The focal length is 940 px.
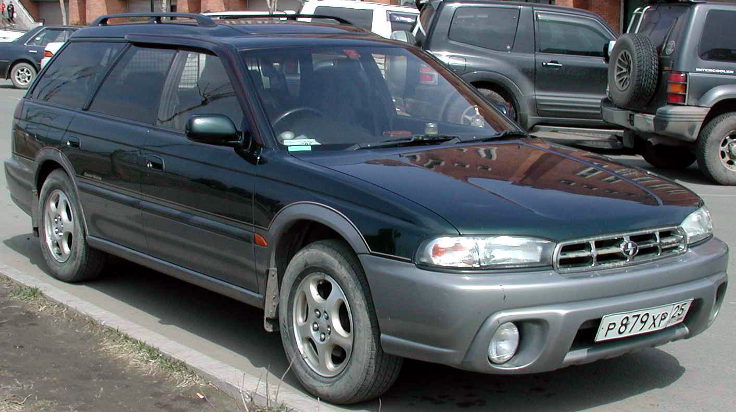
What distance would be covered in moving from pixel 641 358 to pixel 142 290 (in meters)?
3.20

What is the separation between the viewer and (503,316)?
365 centimetres

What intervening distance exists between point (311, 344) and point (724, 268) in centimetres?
193

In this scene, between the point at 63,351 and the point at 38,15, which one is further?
the point at 38,15

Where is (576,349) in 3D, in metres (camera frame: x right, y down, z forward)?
(0.85, 0.59, 3.86)

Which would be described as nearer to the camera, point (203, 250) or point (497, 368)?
point (497, 368)

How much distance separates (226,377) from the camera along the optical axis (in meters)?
4.27

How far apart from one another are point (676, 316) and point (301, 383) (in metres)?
1.69

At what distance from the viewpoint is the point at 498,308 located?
12.0ft

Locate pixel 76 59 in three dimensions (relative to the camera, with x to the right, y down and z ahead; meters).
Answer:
(-1.96, -0.99, 6.33)

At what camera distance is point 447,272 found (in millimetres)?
3678

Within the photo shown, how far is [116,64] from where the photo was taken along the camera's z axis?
19.3ft

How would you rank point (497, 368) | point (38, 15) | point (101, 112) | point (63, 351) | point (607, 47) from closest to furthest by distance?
1. point (497, 368)
2. point (63, 351)
3. point (101, 112)
4. point (607, 47)
5. point (38, 15)

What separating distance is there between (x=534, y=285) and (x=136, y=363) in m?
2.03

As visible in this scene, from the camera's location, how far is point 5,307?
5.53 m

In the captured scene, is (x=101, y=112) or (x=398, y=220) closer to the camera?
(x=398, y=220)

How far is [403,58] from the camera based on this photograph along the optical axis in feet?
17.8

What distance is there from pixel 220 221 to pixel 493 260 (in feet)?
5.24

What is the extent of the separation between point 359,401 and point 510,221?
40.7 inches

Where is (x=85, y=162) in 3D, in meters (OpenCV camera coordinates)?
(-1.74, -0.27, 5.80)

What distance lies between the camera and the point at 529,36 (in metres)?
13.2

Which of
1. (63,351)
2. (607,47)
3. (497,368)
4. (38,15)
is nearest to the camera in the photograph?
(497,368)

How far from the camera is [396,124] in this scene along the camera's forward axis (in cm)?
496
